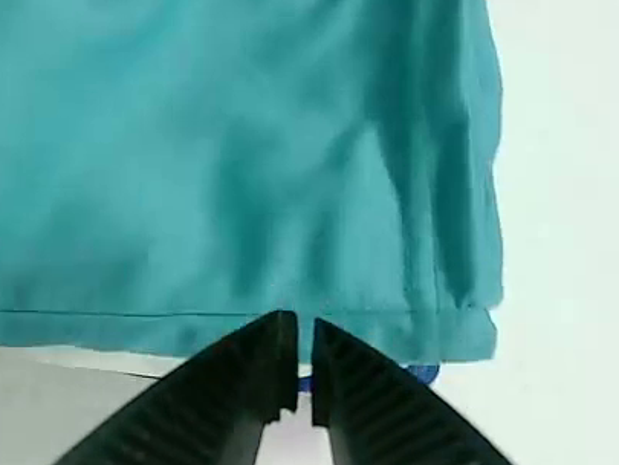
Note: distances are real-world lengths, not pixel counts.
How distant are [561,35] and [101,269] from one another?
0.817 feet

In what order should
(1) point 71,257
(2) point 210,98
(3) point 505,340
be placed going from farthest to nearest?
(3) point 505,340, (2) point 210,98, (1) point 71,257

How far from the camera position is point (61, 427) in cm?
23.7

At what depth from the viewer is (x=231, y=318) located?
0.21 meters

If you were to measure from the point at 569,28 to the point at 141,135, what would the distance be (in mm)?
223

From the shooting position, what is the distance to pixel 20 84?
207 mm

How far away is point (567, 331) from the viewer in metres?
0.30

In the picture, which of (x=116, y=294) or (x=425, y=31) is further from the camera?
(x=425, y=31)

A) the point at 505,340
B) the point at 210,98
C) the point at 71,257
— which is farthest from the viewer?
the point at 505,340

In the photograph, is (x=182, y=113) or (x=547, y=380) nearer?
(x=182, y=113)

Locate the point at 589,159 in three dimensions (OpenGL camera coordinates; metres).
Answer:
(0.132, 0.034, -0.322)

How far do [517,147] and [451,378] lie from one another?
11.0 cm

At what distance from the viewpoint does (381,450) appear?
0.313 feet

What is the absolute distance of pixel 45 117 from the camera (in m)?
0.21

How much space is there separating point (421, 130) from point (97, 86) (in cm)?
10.8

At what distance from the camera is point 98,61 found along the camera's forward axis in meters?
0.22

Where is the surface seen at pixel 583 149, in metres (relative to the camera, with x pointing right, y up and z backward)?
(0.129, 0.039, -0.322)

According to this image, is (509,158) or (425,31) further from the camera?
(509,158)

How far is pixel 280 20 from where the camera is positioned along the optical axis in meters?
0.25

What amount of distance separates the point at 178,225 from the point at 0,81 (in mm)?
64

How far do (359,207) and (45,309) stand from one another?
10.1 centimetres

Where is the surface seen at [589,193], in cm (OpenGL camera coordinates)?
(13.1, 1.8, -31.8)

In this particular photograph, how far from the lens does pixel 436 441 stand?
96 mm
